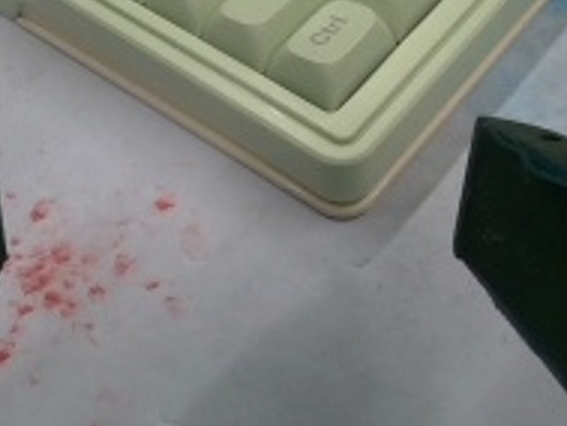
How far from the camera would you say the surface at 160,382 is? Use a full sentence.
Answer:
The z-distance from the camera to the surface at 160,382 is 131 mm.
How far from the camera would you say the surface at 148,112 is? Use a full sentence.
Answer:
The z-distance from the camera to the surface at 148,112 is 169 mm.
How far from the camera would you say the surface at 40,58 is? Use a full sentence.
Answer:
The z-distance from the camera to the surface at 40,58 is 184 mm.
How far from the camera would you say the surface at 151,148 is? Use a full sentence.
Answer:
The z-distance from the camera to the surface at 151,148 is 162 mm.
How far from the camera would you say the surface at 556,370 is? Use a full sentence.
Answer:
The z-distance from the camera to the surface at 556,370 is 92 mm.
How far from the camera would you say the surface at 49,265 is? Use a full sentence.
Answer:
The z-distance from the camera to the surface at 49,265 is 148 mm.
